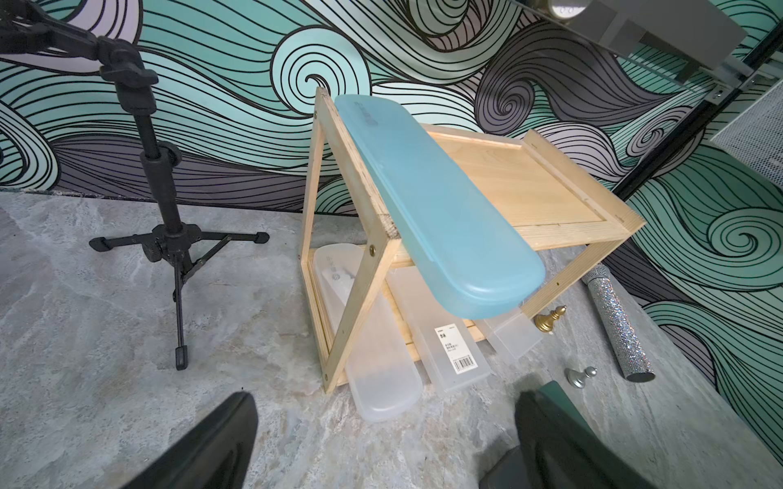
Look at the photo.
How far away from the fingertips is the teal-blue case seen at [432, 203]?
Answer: Something like 12.3 centimetres.
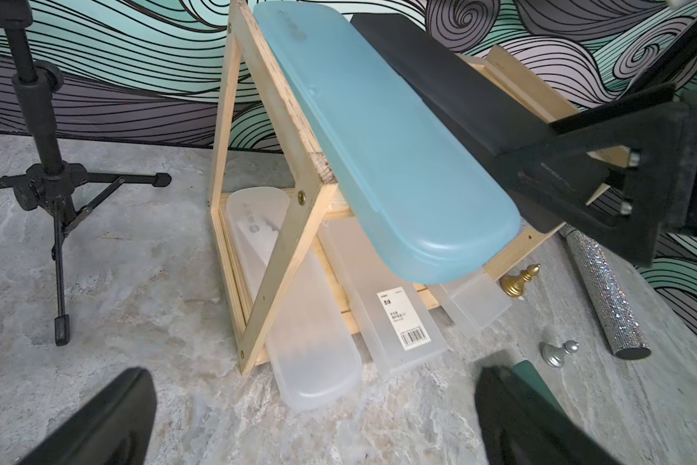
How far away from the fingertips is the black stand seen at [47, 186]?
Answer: Something like 29.0 centimetres.
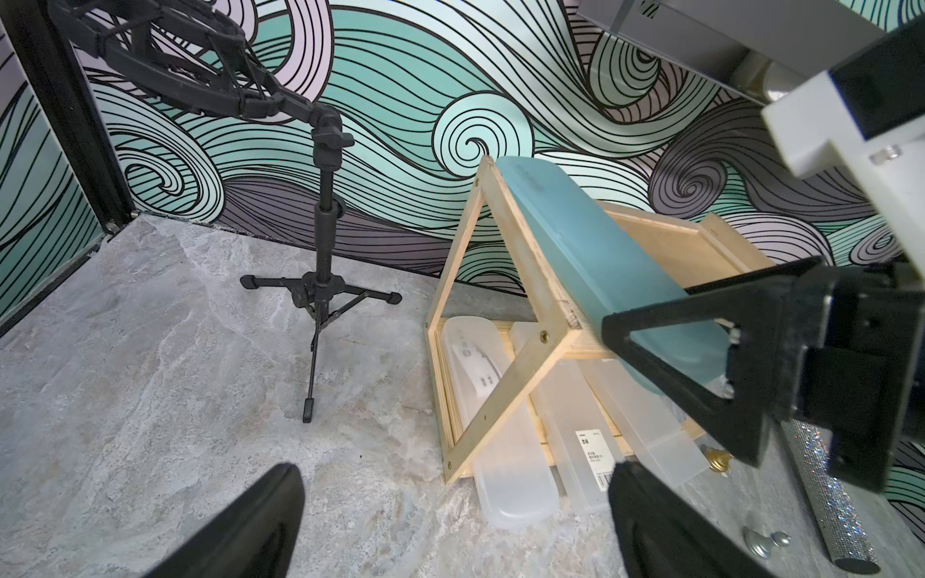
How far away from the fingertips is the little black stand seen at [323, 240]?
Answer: Something like 25.5 centimetres.
